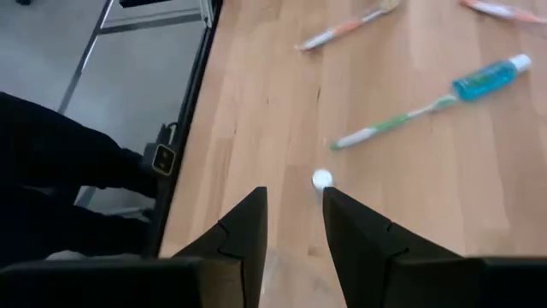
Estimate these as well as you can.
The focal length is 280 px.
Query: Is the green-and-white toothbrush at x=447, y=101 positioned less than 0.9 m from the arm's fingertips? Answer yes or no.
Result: Yes
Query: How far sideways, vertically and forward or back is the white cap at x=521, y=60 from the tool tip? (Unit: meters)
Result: Right: 0.329 m, up: 0.041 m and forward: 0.300 m
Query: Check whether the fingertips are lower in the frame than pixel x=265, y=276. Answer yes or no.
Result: No
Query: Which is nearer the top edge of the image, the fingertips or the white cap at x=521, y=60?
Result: The white cap at x=521, y=60
